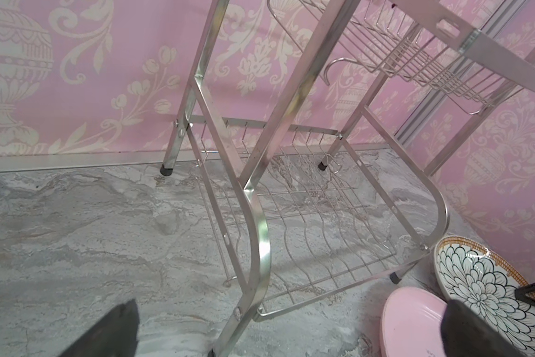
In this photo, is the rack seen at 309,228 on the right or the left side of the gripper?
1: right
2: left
1
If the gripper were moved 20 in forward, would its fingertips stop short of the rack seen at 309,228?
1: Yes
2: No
2
